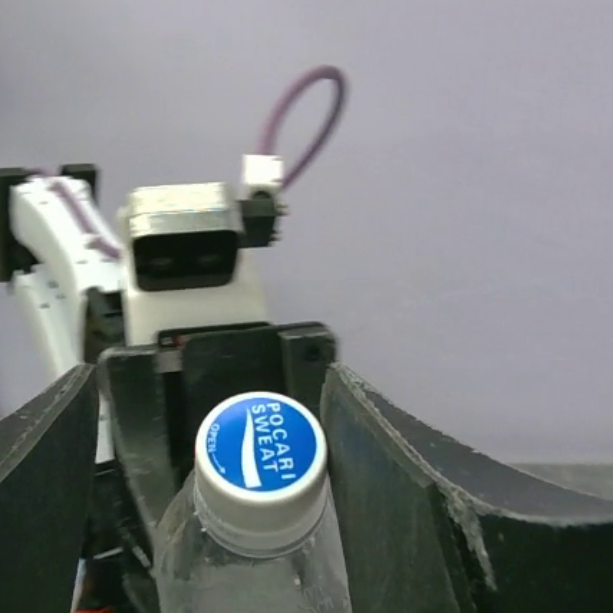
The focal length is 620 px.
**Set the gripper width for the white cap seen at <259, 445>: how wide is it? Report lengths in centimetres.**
About 3 centimetres.

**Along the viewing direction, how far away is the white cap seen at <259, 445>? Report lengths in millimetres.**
135 millimetres, roughly.

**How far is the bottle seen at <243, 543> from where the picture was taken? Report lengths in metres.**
The depth is 0.14 metres.

